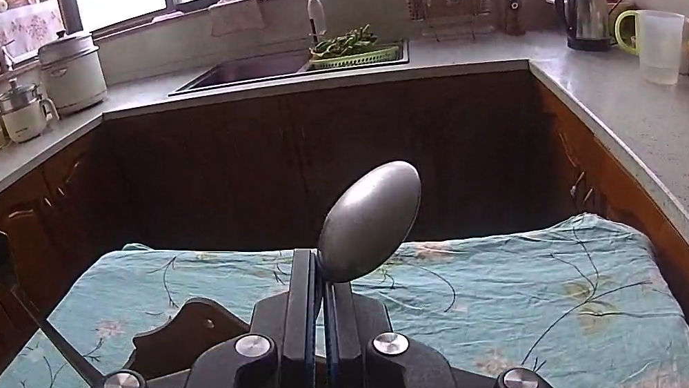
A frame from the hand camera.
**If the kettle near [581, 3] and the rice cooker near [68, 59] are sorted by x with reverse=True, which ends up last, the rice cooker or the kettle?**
The rice cooker

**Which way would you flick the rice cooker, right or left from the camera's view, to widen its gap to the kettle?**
Left

